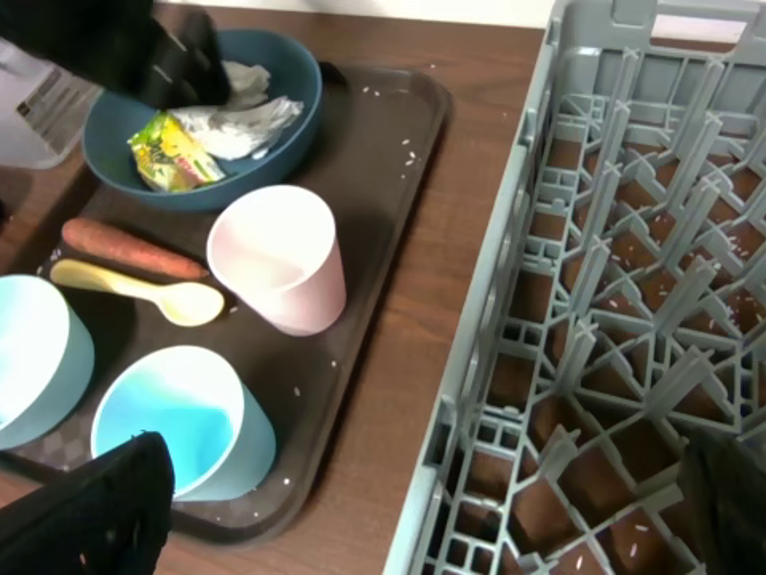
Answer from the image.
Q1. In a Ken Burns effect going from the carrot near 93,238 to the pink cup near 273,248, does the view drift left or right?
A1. Right.

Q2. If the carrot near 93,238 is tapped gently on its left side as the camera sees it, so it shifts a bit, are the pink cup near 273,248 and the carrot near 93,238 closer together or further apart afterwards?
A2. Closer together.

